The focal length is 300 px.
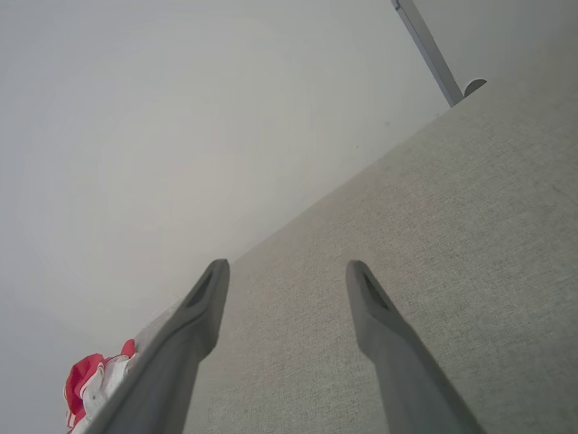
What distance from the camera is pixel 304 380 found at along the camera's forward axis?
0.748 ft

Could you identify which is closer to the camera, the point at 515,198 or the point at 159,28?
the point at 515,198

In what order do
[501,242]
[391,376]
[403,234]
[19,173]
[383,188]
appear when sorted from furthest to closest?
[19,173]
[383,188]
[403,234]
[501,242]
[391,376]

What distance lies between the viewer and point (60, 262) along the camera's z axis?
73.1 cm

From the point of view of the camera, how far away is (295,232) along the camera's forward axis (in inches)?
15.76

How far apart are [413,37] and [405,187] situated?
1.034ft

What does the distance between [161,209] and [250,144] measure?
25.1 cm

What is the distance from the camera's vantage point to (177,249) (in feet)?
2.310

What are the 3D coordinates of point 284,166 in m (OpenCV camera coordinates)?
(-0.009, -0.098, 0.586)

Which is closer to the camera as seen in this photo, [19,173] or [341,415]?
[341,415]

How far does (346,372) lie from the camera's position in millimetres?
208

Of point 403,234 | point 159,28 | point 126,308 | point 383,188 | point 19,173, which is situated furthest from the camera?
point 126,308

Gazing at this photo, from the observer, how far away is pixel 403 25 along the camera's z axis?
45.1 centimetres

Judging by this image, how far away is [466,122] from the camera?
0.299 meters

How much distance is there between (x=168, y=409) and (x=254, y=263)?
36.1 centimetres

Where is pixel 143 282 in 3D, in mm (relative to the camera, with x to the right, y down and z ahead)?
(-372, 168, 754)

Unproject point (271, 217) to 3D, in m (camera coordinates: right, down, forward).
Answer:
(-0.039, 0.002, 0.653)

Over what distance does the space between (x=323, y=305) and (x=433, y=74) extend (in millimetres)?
440

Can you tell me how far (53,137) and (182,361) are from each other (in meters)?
0.671

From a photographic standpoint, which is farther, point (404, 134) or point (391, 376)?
point (404, 134)

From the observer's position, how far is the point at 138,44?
0.471 meters

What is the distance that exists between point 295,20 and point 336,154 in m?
0.230

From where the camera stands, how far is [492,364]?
15.4 cm
